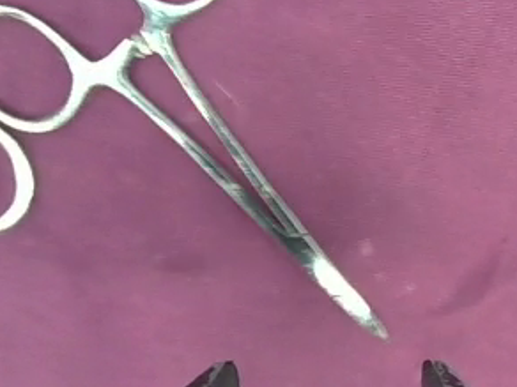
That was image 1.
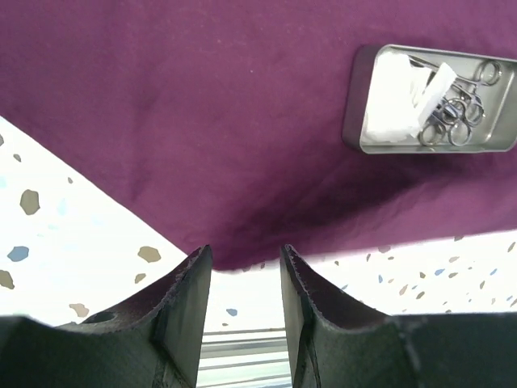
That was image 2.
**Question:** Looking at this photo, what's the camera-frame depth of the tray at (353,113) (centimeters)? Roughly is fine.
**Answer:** 27 centimetres.

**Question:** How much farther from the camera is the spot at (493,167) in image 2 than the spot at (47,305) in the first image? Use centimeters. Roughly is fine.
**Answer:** 20 centimetres.

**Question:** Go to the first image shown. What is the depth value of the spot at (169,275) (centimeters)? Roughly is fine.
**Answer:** 18 centimetres.

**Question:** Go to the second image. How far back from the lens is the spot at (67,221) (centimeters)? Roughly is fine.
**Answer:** 24 centimetres.

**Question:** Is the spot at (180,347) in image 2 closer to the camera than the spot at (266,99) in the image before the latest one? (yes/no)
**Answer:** Yes.

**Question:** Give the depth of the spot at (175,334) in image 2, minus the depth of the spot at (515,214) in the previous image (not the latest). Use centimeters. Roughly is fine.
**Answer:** -9 centimetres.

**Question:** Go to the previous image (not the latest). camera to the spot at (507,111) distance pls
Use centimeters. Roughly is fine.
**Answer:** 17 centimetres.

